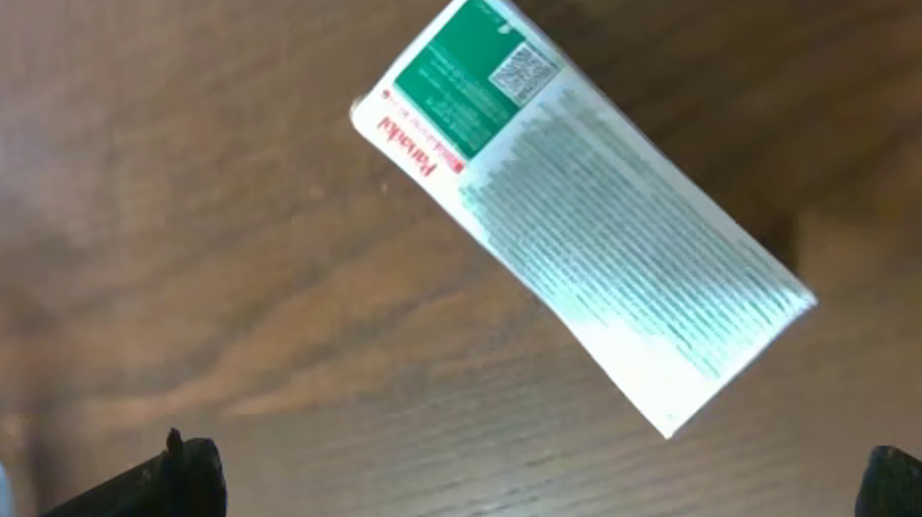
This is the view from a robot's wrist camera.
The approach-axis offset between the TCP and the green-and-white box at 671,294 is 6.4 cm.
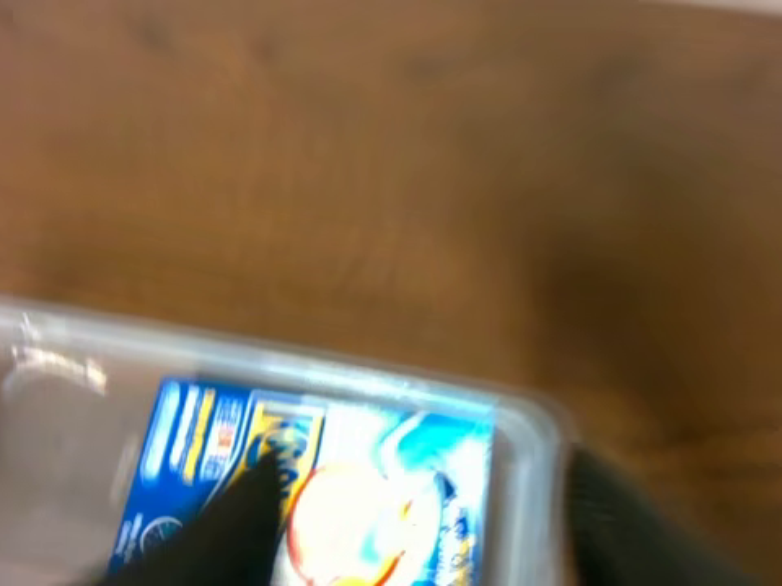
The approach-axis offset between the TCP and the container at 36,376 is 17.9 cm.
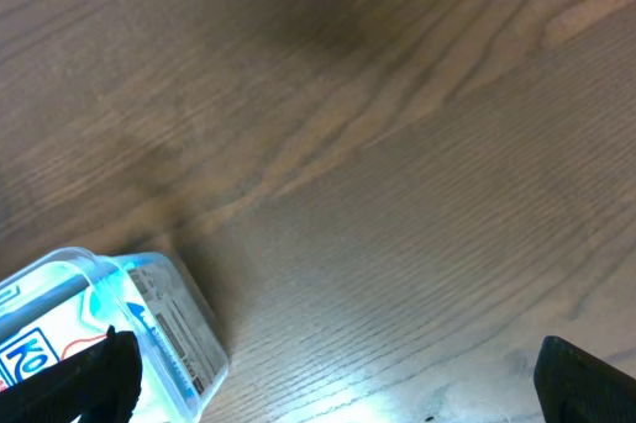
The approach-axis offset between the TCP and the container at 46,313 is 15.4 cm.
